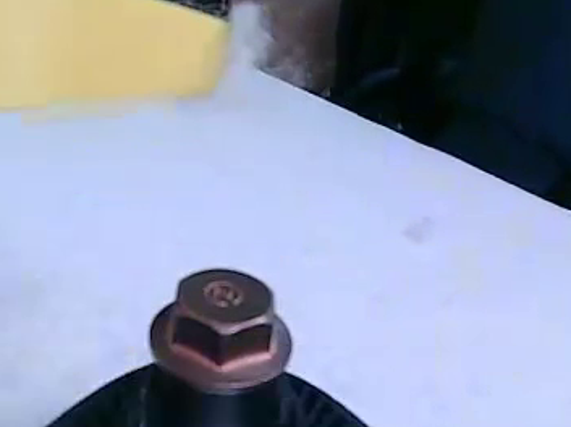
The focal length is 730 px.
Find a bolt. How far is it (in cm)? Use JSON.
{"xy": [222, 340], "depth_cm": 11.0}
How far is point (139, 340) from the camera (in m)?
0.290
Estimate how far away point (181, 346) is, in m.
0.116
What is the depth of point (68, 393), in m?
0.263
